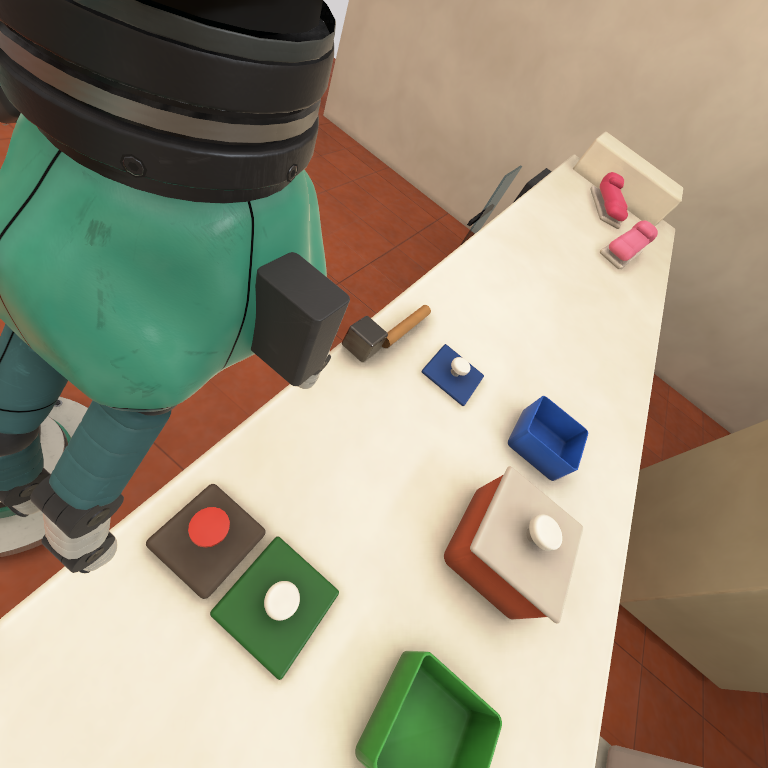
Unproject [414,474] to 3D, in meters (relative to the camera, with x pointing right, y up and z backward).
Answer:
(0.044, -0.130, -0.540)

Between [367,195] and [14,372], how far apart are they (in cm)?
285.8

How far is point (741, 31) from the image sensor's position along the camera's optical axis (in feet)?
5.691

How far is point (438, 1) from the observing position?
2.256 m

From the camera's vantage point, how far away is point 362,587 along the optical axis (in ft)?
1.431

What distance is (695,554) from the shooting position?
1.425 meters

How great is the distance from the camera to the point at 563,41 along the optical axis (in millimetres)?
2066

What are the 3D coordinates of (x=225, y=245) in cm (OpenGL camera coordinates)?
(-3.5, 3.1, -8.3)

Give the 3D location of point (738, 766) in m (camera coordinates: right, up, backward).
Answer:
(1.357, -1.464, -1.444)

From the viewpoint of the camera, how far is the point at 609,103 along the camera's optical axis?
2.107m

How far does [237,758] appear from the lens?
327 mm

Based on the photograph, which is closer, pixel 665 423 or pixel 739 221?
pixel 739 221

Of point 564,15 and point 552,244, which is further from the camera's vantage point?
point 564,15

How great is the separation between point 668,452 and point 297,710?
2.716 m

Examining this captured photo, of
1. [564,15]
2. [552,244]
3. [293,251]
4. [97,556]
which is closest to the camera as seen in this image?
[293,251]

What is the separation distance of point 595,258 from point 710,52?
162.6 cm

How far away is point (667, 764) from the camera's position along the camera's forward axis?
1.044m

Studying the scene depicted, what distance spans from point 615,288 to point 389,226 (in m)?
1.740

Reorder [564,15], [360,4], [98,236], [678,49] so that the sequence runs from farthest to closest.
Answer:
[360,4] → [564,15] → [678,49] → [98,236]

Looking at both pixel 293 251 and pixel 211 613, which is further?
pixel 211 613

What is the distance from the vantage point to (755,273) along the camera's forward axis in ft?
7.152

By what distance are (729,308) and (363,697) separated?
301.7cm

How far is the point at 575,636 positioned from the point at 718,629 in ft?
4.546
